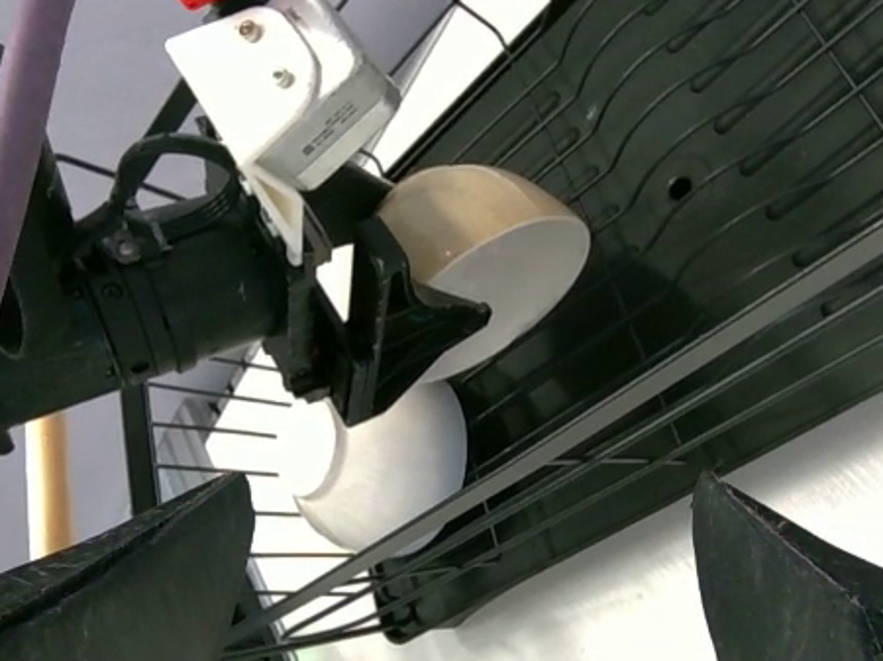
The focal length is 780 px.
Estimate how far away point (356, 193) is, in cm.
33.3
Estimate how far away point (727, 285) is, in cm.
37.5
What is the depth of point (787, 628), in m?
0.099
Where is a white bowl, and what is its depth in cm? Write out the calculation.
Location: (360, 481)
Edges: (283, 483), (466, 457)
Apparent size = √((466 − 283)² + (483 − 457)²) = 185 px
Real size ≈ 10.1 cm
Distance from the camera = focal length × real size ÷ apparent size = 780 × 10.1 ÷ 185 = 42.6 cm
